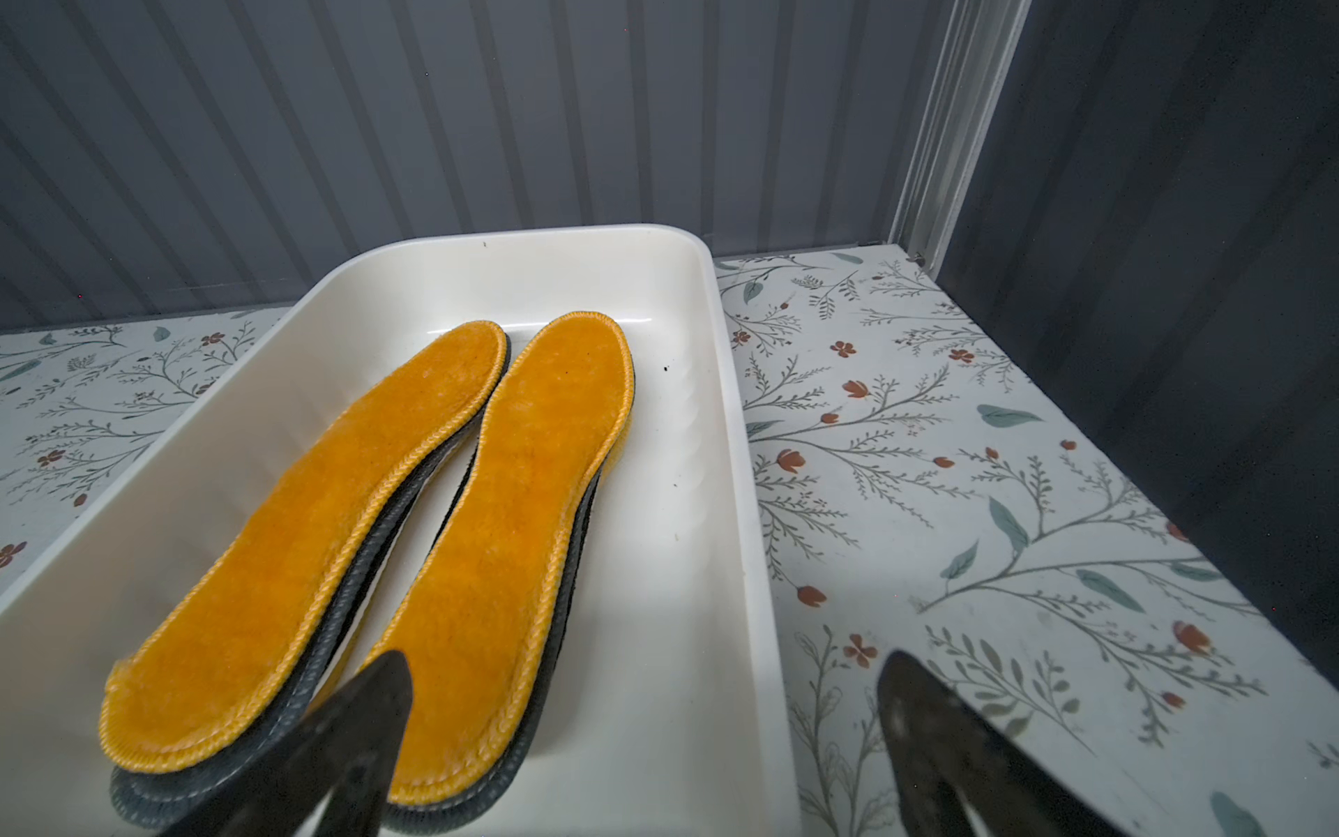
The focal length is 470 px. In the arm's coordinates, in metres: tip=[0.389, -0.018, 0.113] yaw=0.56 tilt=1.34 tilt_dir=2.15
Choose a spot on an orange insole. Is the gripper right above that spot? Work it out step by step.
Orange insole: pixel (202, 678)
Going straight down, the gripper lands at: (666, 812)
Error right in the picture ≈ -0.160 m
Error up in the picture ≈ 0.027 m
Picture right, in the arm's axes = (cos(yaw), sin(yaw)) = (cos(0.56), sin(0.56)) = (0.847, 0.531)
Picture up, in the arm's axes = (-sin(yaw), cos(yaw)) = (-0.531, 0.847)
Move = error right * picture right + error up * picture up = -0.160 * (0.847, 0.531) + 0.027 * (-0.531, 0.847) = (-0.150, -0.062) m
Target = tip + move = (0.389, -0.018) + (-0.150, -0.062) = (0.239, -0.080) m
Length of the move = sqrt((-0.150)^2 + (-0.062)^2) = 0.162 m
Lined up (within 0.02 m)? 0.162 >= 0.02, so no
